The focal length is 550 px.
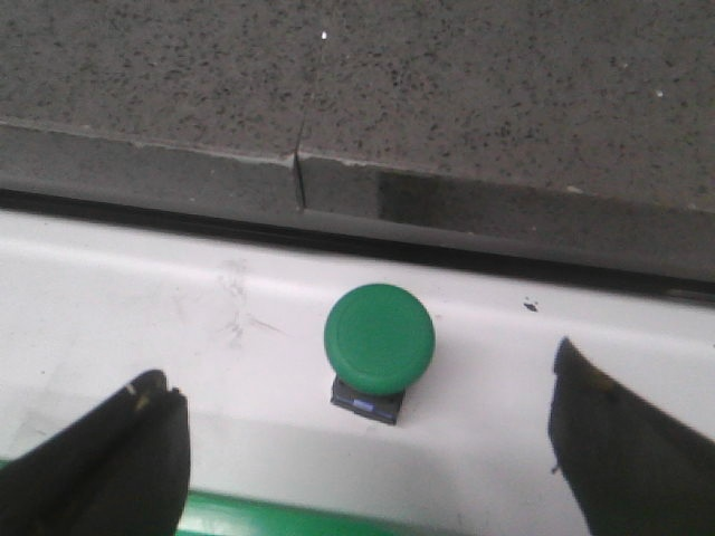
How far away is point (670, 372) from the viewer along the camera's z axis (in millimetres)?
258

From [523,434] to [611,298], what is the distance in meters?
0.08

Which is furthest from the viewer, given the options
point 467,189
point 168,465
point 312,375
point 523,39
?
point 312,375

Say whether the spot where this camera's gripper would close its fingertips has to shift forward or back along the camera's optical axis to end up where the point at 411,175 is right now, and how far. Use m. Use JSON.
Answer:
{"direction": "forward", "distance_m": 0.078}

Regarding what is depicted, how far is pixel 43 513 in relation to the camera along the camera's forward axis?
6.8 cm

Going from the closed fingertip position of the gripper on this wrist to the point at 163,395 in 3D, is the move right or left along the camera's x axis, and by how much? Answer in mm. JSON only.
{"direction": "left", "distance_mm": 39}

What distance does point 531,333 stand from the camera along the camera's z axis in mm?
266

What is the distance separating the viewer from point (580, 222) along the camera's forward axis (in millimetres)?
205

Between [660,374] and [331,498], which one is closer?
[331,498]

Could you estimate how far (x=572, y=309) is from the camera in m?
0.27

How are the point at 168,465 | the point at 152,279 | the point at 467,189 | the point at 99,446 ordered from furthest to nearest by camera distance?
1. the point at 152,279
2. the point at 467,189
3. the point at 168,465
4. the point at 99,446

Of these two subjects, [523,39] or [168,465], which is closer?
[168,465]

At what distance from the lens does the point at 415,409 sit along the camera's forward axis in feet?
0.81

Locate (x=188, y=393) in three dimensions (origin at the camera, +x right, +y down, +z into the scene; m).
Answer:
(-0.075, 0.063, 0.250)

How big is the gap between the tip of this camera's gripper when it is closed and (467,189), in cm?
10.5

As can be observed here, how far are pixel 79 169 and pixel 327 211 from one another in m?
0.10

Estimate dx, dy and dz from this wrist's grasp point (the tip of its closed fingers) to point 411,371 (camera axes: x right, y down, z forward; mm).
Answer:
(16, 7, 69)

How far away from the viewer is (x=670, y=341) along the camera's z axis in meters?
0.27

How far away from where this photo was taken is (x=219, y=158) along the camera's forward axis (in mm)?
199

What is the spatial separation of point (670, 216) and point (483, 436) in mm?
119

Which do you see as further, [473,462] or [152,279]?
[152,279]

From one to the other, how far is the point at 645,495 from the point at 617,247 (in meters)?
0.15

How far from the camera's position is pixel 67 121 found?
20.1 cm

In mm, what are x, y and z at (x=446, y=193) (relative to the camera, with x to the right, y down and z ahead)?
(34, -22, 202)

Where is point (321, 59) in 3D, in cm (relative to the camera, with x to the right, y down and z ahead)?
(-1.3, -7.6, 21.6)

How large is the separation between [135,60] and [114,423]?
167 millimetres

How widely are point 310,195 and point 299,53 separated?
5.6 cm
